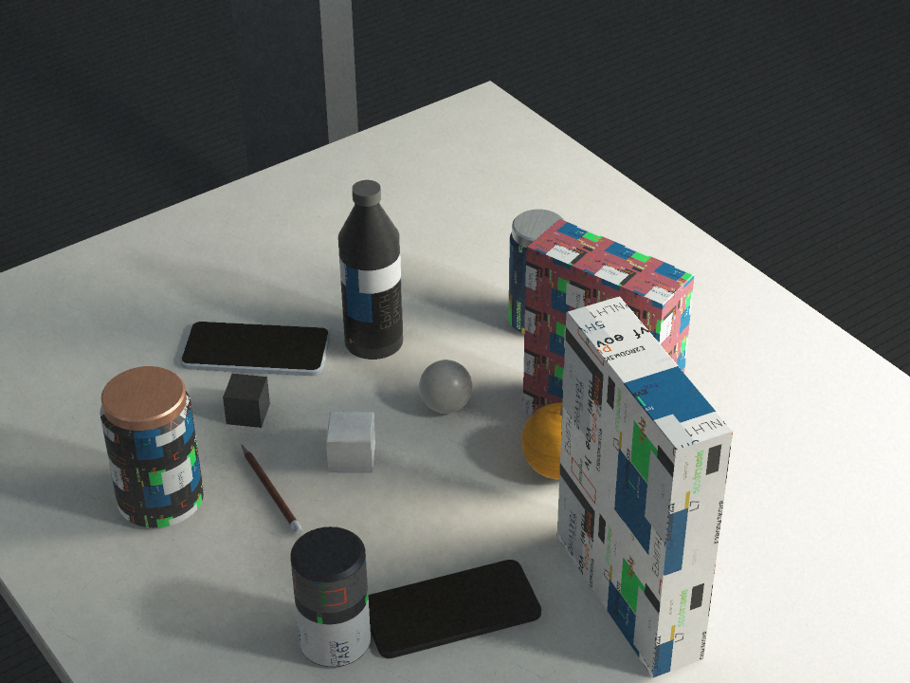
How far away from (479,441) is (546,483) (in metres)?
0.092

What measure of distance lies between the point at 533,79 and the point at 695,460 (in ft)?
8.908

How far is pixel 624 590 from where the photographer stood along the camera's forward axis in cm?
156.0

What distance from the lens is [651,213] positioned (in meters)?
2.102

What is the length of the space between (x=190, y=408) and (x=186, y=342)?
0.271 meters

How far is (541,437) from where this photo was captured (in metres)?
1.709

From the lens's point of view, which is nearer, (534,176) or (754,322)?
(754,322)

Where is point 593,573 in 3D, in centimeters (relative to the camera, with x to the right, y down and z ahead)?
(13.1, 21.8, 162.1)

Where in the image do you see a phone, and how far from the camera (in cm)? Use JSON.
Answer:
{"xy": [255, 348], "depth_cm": 190.0}

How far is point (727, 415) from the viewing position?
5.977 ft

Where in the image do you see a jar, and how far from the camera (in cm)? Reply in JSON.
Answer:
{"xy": [152, 447], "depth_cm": 162.7}

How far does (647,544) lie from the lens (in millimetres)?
1479

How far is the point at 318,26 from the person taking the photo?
2968 mm

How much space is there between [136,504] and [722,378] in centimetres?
64.1

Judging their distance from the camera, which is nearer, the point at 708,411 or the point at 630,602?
the point at 708,411

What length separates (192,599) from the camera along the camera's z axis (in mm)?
1632

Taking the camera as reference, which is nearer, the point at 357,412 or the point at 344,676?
the point at 344,676

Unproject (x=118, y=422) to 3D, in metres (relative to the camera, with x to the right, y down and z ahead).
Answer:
(-0.316, 0.076, 1.617)

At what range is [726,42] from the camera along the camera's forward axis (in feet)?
13.562
